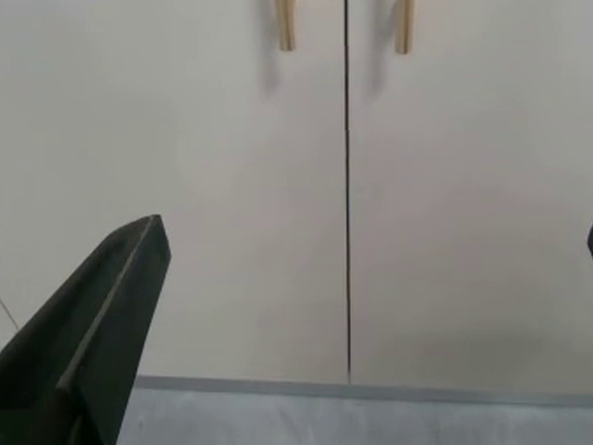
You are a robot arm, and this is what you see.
Locate any doors and estimate the distance from the camera (m). (518, 197), 0.456 m
